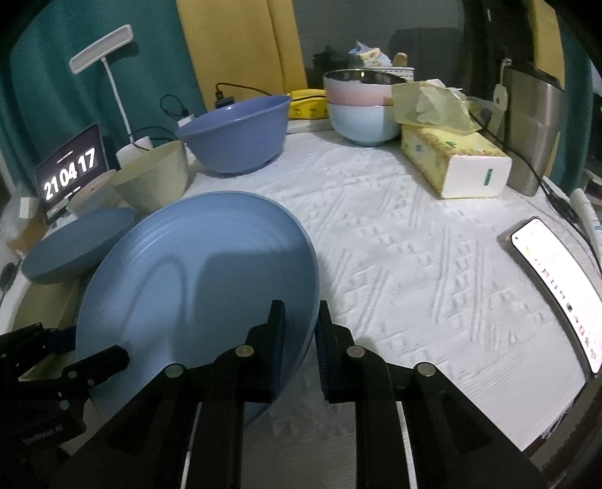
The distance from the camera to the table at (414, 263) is 15.2 cm.
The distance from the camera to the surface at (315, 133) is 37.4 cm.
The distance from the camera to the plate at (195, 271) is 16.4 cm.
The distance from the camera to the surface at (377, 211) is 19.8 cm.
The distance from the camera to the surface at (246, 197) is 17.6 cm.
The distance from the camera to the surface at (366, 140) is 28.6 cm.
